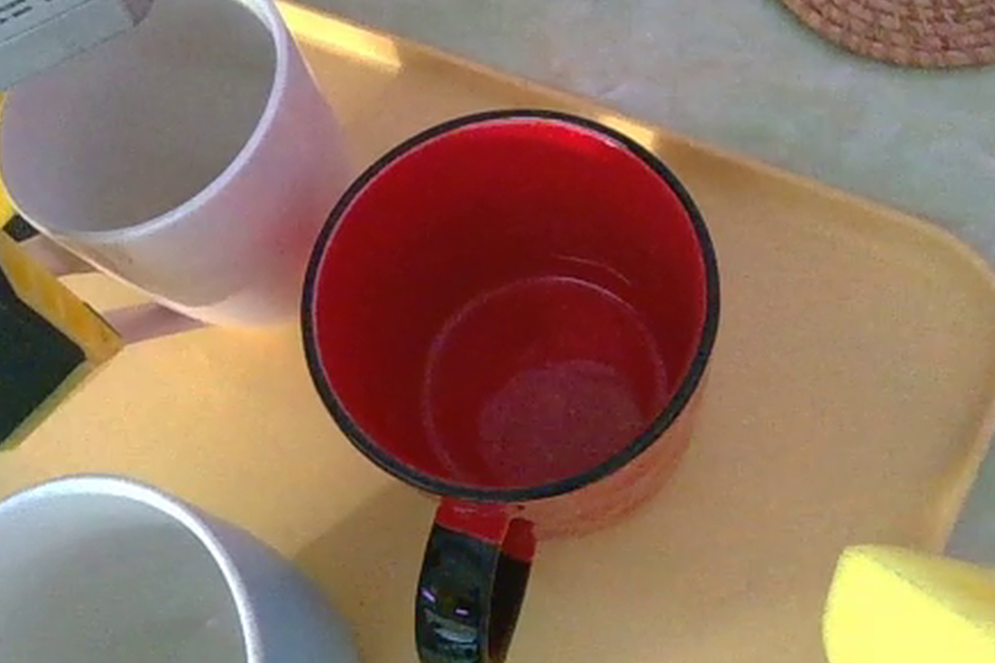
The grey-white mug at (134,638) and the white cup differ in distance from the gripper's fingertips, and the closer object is the grey-white mug.
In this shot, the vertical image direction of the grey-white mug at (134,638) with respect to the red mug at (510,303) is down.
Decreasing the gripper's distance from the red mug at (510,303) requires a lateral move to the right.
